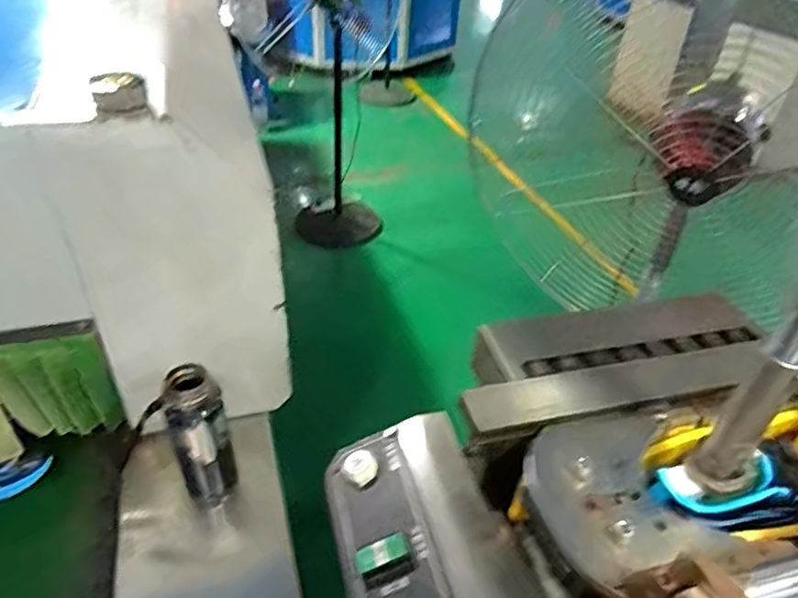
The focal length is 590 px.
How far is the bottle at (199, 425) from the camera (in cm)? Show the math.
Edge pixels: (183, 364), (215, 503)
Physical span ≈ 21.8 cm
Span in the image = √((215 - 183)² + (503 - 364)²) = 143 px
Depth = focal length × physical span / span in the image = 590 × 21.8 / 143 = 89.9 cm
